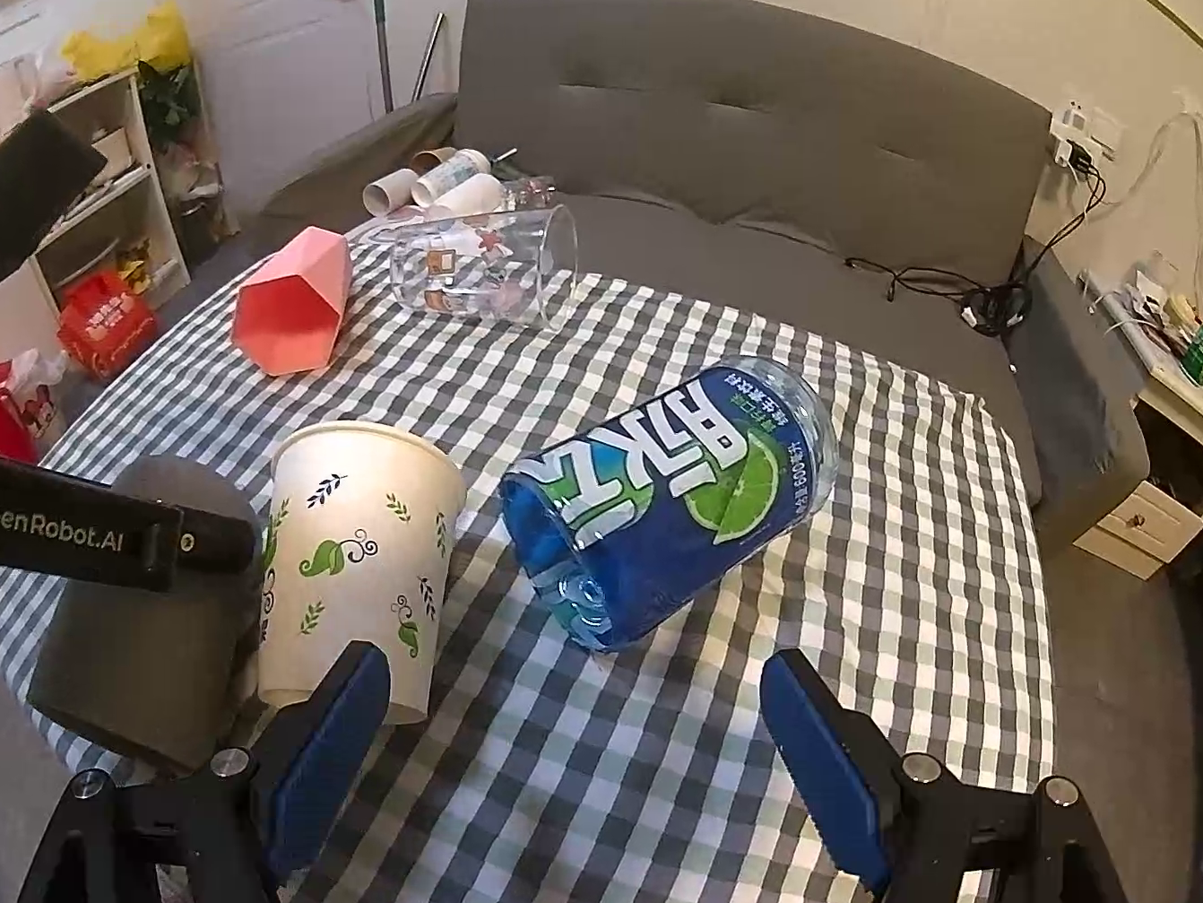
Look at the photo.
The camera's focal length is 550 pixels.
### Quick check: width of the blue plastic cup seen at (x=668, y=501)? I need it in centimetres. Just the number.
5.9

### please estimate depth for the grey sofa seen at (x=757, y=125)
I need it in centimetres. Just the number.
76.9

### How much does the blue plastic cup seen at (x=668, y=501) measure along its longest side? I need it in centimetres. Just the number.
12.2

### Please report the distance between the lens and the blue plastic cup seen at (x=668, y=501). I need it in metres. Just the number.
0.151

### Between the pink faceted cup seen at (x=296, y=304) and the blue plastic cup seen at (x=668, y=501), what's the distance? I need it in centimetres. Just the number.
23.2

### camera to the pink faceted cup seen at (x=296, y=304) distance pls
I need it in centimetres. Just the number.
25.7

